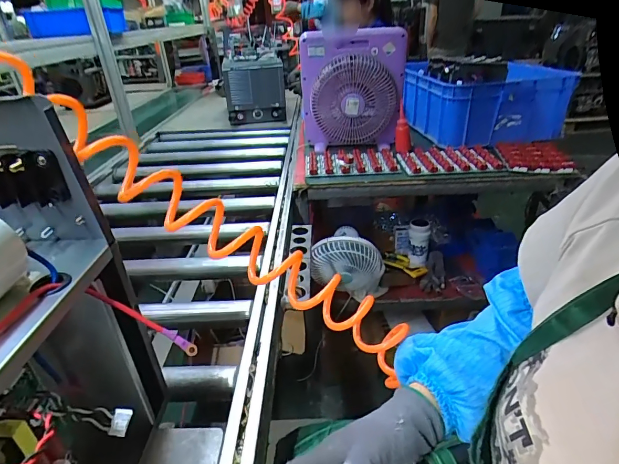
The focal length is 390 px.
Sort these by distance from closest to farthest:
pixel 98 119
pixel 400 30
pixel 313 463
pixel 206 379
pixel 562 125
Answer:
pixel 313 463 < pixel 206 379 < pixel 400 30 < pixel 562 125 < pixel 98 119

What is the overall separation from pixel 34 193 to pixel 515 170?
103.6 centimetres

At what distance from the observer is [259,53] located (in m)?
1.734

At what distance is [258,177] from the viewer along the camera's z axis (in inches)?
46.55

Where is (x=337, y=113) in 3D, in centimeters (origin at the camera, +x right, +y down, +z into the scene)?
(8.3, -35.4, 116.3)

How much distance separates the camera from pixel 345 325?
1.360 feet

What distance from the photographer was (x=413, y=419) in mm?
333

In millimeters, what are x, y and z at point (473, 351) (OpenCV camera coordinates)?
(157, 115, 371)

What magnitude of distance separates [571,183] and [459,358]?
0.867m

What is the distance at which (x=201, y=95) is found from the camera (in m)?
2.007

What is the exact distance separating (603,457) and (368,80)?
1.061m

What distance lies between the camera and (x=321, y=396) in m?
1.325

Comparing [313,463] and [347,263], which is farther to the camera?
[347,263]

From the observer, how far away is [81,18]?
52.47 inches

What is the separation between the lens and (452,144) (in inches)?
45.98

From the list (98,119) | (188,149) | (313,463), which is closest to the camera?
(313,463)

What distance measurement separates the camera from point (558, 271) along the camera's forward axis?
0.272 meters

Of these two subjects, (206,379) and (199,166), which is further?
(199,166)

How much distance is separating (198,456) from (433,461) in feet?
0.890

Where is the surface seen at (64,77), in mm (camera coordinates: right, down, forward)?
(-1232, -777, 1952)

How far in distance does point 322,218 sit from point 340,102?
489 mm

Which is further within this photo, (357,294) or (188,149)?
(188,149)

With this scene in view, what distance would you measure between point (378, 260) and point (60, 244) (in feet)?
2.725
